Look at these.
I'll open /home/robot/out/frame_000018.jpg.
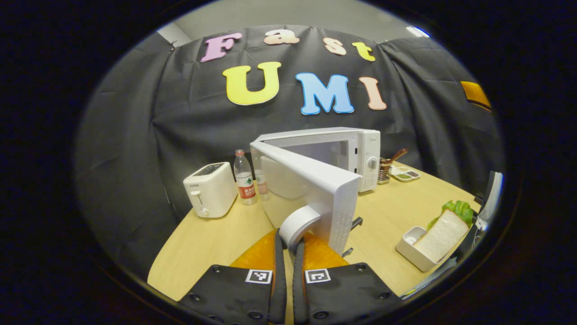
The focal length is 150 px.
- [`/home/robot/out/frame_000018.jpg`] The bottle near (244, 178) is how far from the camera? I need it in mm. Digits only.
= 534
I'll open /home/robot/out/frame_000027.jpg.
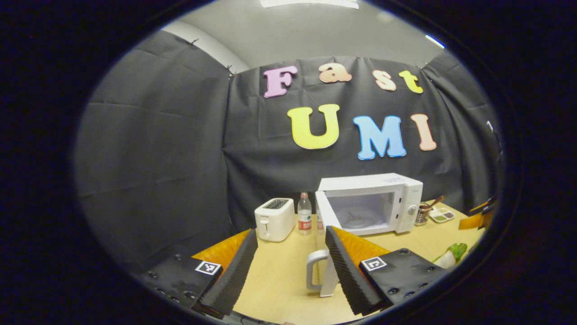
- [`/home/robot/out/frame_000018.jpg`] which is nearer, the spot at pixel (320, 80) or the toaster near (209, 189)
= toaster near (209, 189)
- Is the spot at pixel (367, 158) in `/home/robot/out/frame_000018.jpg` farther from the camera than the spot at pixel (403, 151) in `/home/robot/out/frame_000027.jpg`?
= No
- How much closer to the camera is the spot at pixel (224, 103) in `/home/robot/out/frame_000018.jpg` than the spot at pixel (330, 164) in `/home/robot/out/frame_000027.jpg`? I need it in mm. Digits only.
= 198
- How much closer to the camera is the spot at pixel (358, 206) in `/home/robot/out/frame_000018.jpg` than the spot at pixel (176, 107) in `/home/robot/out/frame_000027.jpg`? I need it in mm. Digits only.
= 155
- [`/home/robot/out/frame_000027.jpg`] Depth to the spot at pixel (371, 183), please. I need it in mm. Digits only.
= 521
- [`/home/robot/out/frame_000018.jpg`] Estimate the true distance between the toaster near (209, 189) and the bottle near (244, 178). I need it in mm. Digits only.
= 149
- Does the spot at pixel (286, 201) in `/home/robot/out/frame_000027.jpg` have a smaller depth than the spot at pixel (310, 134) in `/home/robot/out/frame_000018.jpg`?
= No
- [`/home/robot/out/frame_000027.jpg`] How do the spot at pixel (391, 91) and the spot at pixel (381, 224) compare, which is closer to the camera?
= spot at pixel (381, 224)
